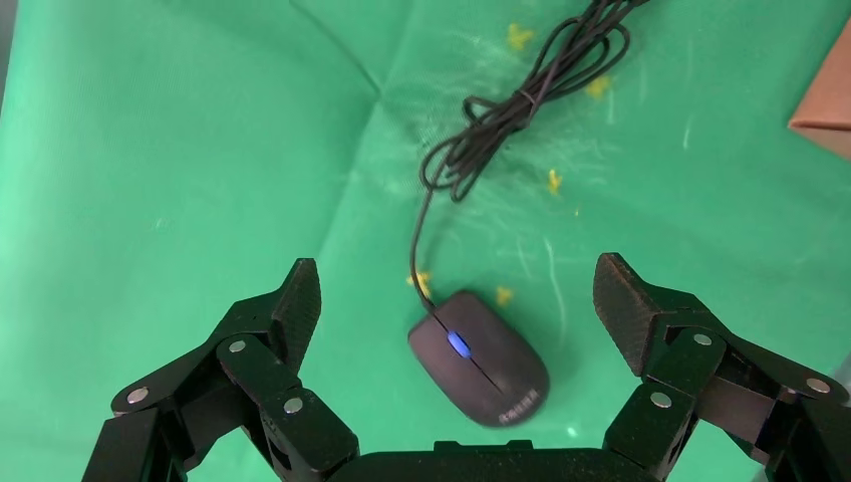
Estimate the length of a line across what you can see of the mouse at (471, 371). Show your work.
Real size ≈ 6.1 cm
Opposite edges: (446, 395), (515, 331)
Size in pixels = √((515 - 446)² + (395 - 331)²) = 94 px
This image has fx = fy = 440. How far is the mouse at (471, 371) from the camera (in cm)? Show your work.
Distance = focal length × real size / size in pixels = 440 × 6.1 / 94 = 28.6 cm
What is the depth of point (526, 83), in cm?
23.7
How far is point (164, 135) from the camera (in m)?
0.22
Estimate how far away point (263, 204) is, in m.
0.24
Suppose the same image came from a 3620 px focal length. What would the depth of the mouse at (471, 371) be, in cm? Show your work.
Distance = focal length × real size / size in pixels = 3620 × 6.1 / 94 = 234.9 cm
